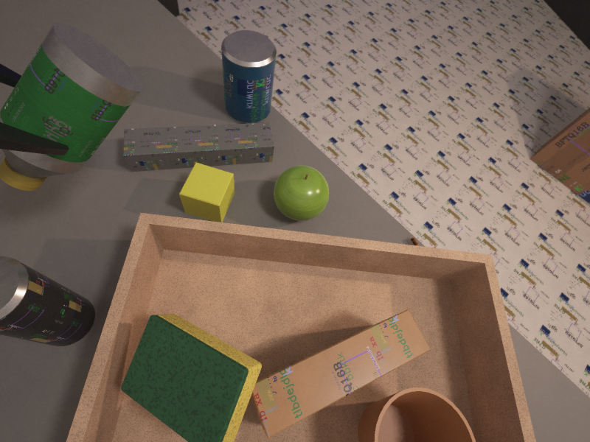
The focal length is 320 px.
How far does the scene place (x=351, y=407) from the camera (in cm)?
34.9

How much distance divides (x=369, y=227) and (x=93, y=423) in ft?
1.209

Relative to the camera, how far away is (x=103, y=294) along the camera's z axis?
36.8cm

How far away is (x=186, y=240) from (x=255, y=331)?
0.131m

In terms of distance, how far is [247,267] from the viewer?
15.89 inches

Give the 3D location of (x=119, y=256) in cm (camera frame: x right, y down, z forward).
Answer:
(-21.3, 4.3, 38.9)

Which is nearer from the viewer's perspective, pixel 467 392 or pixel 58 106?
pixel 58 106

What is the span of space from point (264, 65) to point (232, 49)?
46 millimetres

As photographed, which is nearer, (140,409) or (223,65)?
(140,409)

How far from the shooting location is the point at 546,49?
6.616 ft

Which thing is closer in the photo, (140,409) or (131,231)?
(140,409)

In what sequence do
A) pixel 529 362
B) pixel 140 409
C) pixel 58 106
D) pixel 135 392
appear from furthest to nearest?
pixel 529 362, pixel 140 409, pixel 135 392, pixel 58 106

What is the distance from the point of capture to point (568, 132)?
136.6 centimetres

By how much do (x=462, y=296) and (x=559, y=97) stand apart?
2.052m

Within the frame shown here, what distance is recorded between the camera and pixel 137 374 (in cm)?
27.0

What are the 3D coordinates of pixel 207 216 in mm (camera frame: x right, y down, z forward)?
(-114, -5, 419)

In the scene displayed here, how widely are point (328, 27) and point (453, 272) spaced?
5.883 ft

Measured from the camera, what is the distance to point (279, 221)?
0.443 metres

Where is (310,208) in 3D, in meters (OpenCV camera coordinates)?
(0.020, -0.015, 0.401)

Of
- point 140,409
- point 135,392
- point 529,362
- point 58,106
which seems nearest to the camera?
point 58,106

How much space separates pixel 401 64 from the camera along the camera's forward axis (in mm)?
1734

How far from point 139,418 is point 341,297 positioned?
249 mm

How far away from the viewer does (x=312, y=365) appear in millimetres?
278
